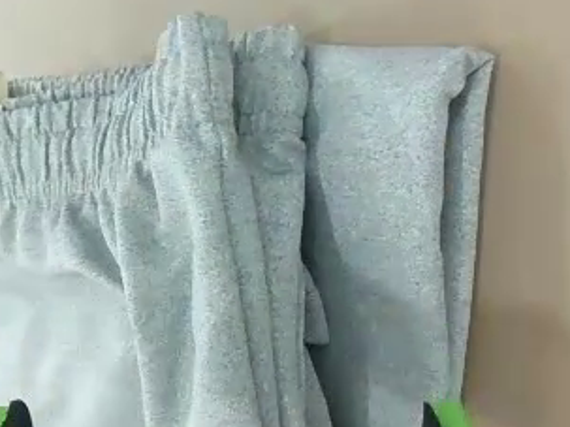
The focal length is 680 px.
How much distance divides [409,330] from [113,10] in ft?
0.72

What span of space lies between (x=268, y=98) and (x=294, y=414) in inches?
3.97

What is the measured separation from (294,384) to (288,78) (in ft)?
0.32

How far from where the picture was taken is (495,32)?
0.607 ft

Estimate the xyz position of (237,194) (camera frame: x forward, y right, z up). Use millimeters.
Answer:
(205, -14, 6)

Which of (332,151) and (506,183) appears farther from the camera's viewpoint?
(332,151)

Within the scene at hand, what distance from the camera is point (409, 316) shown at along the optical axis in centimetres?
20.2

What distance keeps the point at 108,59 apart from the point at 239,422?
211mm

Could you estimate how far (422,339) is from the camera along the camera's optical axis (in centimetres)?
19.9

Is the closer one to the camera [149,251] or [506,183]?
[506,183]

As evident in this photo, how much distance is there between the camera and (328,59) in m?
0.22

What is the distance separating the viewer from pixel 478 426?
7.73 inches

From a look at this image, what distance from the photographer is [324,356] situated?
0.755 feet

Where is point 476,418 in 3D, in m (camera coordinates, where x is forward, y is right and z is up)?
(0.197, 0.059, -0.062)

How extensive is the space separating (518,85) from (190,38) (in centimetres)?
9.8

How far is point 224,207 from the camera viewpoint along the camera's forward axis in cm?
20.4

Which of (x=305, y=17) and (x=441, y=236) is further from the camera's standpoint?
(x=305, y=17)

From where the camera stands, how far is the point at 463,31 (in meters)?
0.19

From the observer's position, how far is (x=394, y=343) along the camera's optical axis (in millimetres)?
208

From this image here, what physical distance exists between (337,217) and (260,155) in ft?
0.10

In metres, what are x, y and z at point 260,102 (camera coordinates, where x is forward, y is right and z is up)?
(0.223, -0.008, 0.036)
